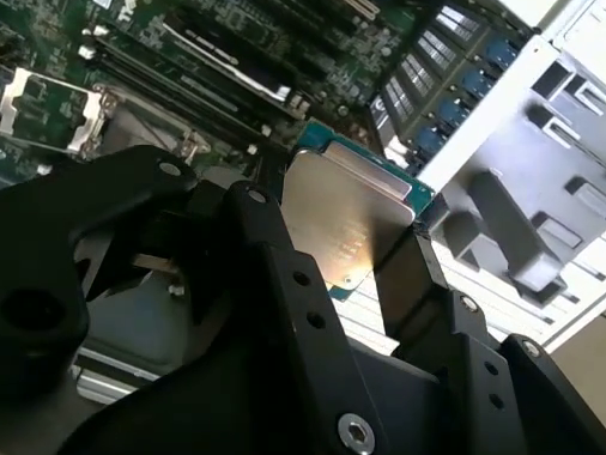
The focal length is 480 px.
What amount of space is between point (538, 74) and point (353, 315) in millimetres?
371

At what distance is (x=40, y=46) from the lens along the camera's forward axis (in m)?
0.372

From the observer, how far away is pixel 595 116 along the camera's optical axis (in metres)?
0.409

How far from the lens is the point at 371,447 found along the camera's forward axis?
0.202ft

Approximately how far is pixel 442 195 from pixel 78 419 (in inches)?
16.50

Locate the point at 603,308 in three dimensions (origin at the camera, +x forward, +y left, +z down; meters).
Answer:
(0.545, -0.357, 0.096)

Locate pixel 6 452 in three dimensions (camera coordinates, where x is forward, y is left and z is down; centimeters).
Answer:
(5.6, 3.4, 2.6)

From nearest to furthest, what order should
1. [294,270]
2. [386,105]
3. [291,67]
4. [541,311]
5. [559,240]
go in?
[294,270], [386,105], [291,67], [559,240], [541,311]

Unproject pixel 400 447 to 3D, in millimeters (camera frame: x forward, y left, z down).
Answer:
(71, -15, 33)

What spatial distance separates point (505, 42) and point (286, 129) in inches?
7.91

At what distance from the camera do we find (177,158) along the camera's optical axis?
0.113 meters

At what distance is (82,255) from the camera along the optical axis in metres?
0.083

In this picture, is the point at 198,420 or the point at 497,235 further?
the point at 497,235

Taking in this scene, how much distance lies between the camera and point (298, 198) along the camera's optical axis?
5.35 inches

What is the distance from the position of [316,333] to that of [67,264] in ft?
0.128

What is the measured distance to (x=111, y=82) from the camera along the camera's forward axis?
0.385 metres

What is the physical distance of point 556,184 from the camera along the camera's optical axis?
44.9 centimetres

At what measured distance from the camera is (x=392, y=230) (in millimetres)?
140

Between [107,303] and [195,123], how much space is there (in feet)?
0.541

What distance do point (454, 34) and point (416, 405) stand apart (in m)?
0.275

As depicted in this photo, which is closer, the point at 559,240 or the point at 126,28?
the point at 126,28

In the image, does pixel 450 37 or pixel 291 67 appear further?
pixel 291 67

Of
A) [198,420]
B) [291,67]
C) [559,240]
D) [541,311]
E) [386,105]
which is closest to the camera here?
[198,420]
